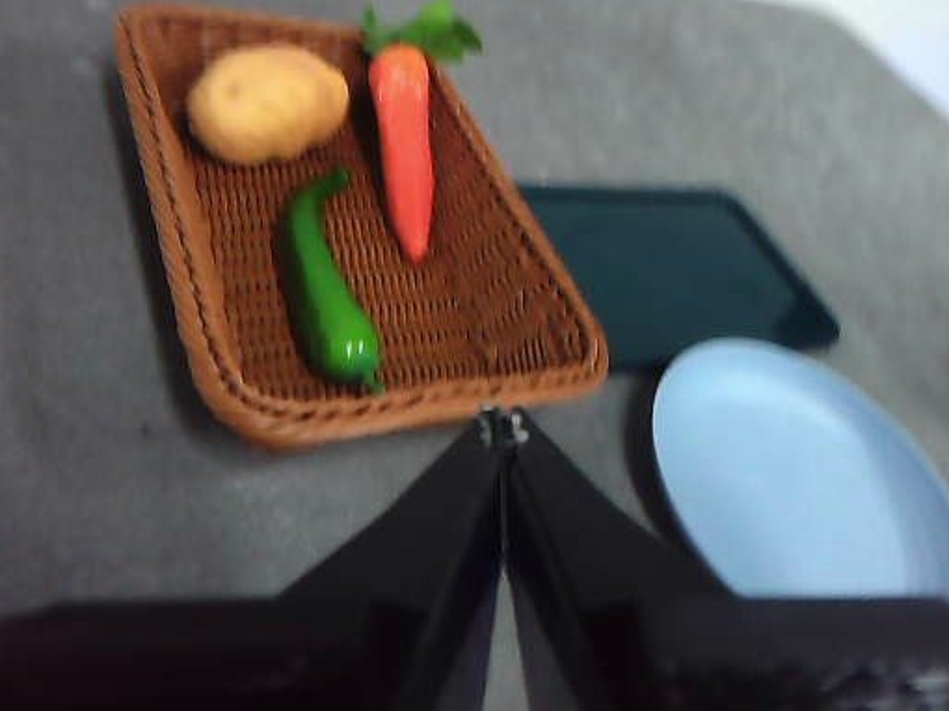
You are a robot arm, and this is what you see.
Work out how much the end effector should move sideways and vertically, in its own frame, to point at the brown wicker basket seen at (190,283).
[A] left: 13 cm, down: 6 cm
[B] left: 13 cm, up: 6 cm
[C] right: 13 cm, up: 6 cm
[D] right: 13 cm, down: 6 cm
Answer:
[A]
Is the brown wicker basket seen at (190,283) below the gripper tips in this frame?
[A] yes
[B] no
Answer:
[B]
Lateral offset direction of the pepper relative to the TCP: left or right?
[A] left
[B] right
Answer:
[A]
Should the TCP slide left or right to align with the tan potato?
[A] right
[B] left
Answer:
[B]
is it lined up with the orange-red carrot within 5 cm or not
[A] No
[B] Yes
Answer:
[A]
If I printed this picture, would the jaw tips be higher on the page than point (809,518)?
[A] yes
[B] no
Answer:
[A]
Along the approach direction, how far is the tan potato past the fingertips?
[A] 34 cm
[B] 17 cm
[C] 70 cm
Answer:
[A]
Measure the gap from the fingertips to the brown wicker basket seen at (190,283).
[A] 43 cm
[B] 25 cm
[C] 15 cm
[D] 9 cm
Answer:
[B]
